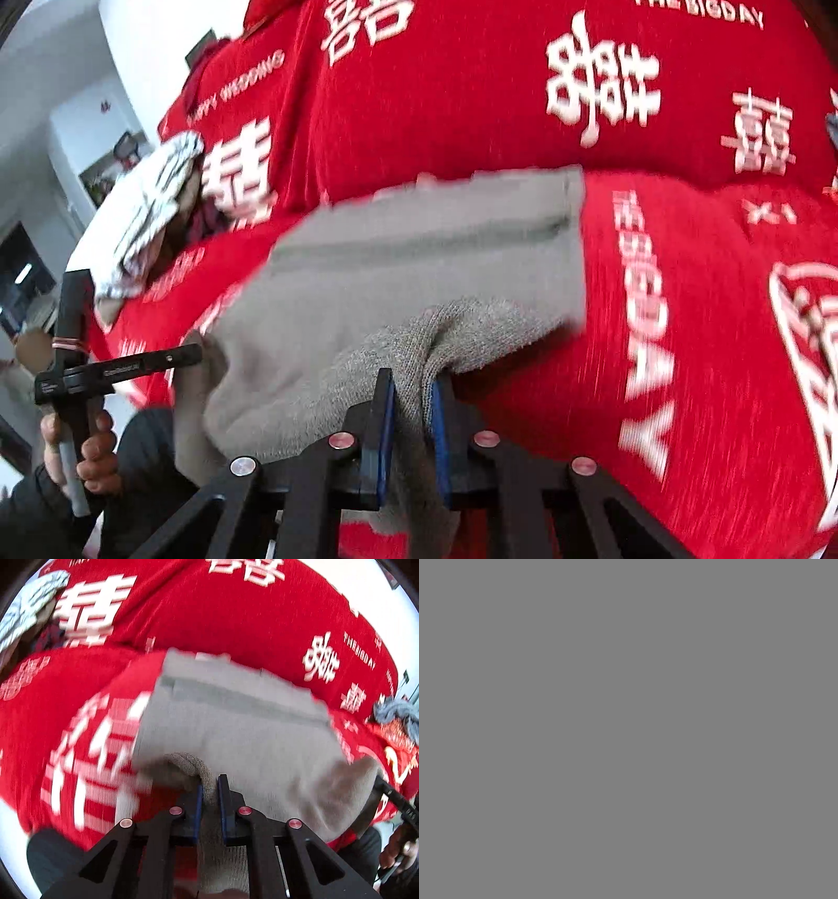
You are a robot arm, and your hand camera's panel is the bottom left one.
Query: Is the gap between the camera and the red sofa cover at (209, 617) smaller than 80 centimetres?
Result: yes
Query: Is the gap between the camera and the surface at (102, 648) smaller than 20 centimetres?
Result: no
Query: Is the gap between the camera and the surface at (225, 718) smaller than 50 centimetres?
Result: yes
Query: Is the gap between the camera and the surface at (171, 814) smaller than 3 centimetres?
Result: no
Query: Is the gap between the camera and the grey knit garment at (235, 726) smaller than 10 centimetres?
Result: no
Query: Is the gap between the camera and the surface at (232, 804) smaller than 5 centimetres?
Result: no
